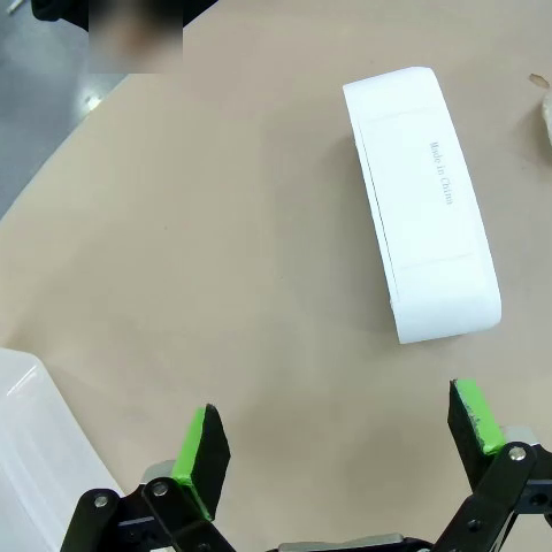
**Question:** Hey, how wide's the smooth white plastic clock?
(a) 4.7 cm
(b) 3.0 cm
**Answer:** a

